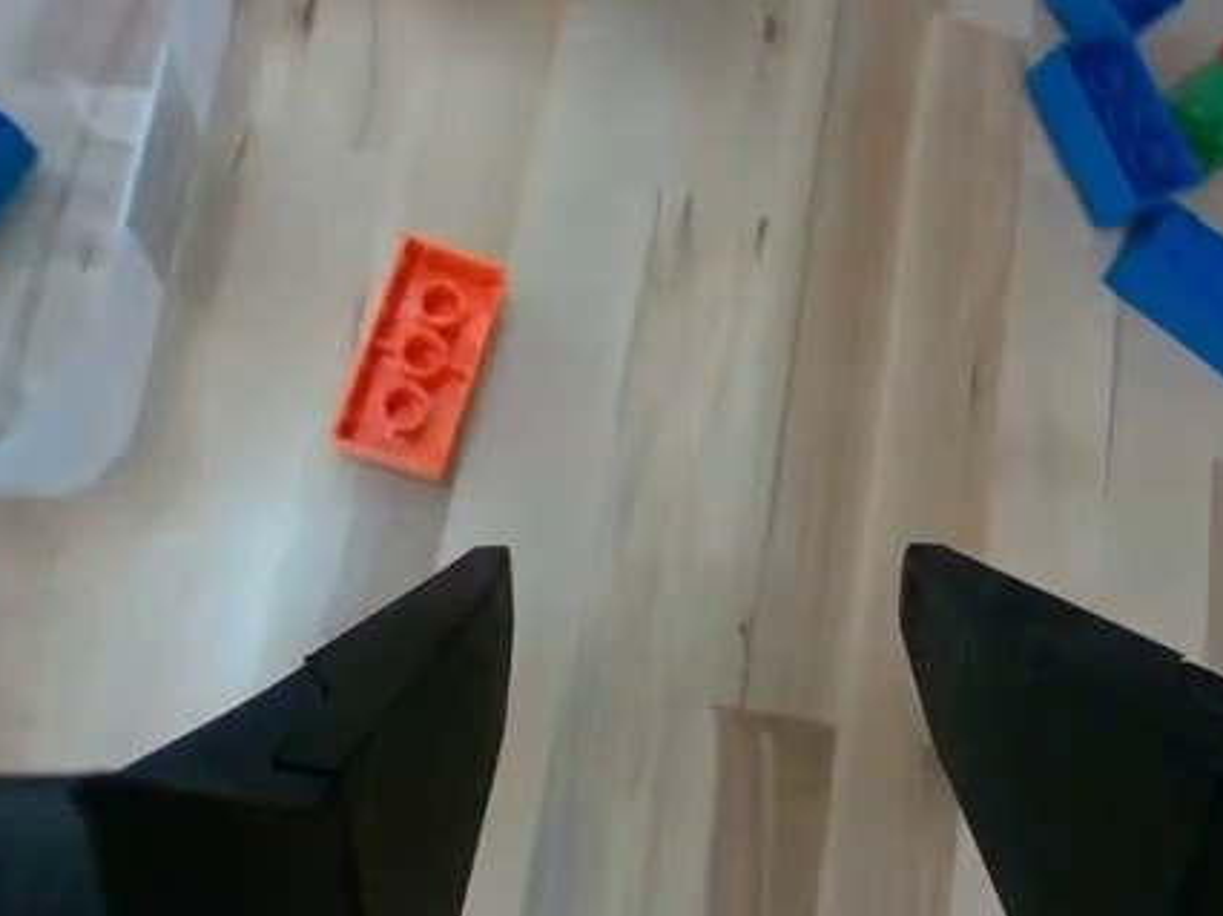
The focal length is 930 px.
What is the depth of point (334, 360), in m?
0.278
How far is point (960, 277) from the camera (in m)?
0.327
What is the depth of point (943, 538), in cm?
30.6
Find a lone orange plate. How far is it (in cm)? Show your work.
Location: (417, 357)
Edges: (387, 466), (456, 250)
Span in the image = sqrt((456 - 387)^2 + (466 - 250)^2) = 227 px
Real span: about 6.6 cm
Distance from the camera = focal length * real span / span in the image = 930 * 6.6 / 227 = 27.0 cm
